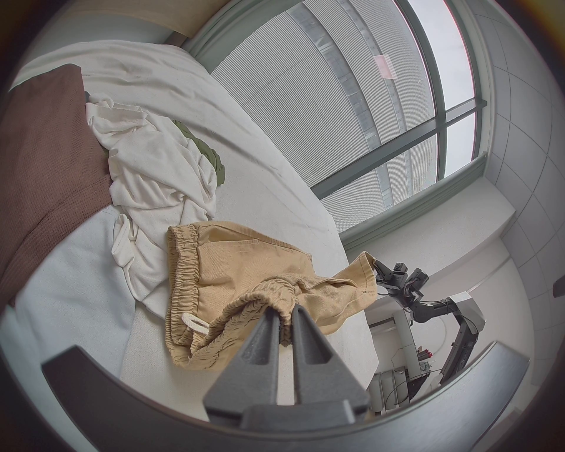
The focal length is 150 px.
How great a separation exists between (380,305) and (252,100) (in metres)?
2.863

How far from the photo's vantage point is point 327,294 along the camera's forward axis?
11.5cm

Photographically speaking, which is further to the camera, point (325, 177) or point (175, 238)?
point (325, 177)

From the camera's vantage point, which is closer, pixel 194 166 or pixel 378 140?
pixel 194 166

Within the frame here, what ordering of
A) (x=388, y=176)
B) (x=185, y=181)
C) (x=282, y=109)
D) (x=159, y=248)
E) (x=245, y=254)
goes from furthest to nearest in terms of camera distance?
(x=388, y=176), (x=282, y=109), (x=245, y=254), (x=185, y=181), (x=159, y=248)

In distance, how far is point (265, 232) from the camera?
38.5cm

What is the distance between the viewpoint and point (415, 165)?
126.0cm

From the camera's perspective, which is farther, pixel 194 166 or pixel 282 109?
pixel 282 109

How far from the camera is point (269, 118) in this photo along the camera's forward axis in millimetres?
978

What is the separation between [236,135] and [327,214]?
43.53 inches

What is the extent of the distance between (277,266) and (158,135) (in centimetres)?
34.2

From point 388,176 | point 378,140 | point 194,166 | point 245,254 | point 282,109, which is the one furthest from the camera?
point 388,176

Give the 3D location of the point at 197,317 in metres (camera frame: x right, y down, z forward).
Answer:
(-0.088, 0.095, 0.130)

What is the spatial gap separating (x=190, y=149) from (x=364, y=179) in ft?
5.087

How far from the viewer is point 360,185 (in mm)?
1426

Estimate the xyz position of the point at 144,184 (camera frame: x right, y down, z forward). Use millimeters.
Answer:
(-154, -47, 131)

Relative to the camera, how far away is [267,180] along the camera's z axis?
0.538m

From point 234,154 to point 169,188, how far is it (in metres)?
0.319

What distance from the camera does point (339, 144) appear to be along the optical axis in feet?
3.917

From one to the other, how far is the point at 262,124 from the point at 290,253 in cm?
102.4

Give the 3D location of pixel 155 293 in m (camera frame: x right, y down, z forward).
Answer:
(-0.134, 0.071, 0.124)

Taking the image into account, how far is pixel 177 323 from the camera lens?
12.0 cm

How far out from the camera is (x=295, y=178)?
996 mm
